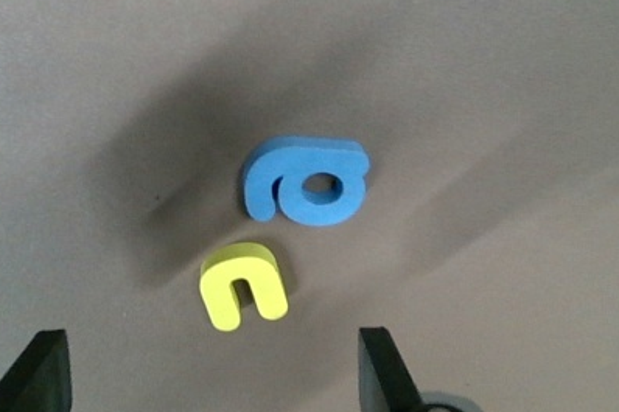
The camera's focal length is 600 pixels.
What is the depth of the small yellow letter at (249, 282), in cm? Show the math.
Physical size ≈ 2.4 cm
Edge pixels: (201, 295), (280, 275)
Size in pixels = √((280 − 201)² + (295 − 275)²) = 81 px
Distance from the camera = focal length × physical size ÷ size in pixels = 600 × 2.4 ÷ 81 = 17.8 cm
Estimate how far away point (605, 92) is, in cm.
16.6
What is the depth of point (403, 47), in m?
0.159
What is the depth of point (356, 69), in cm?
16.0
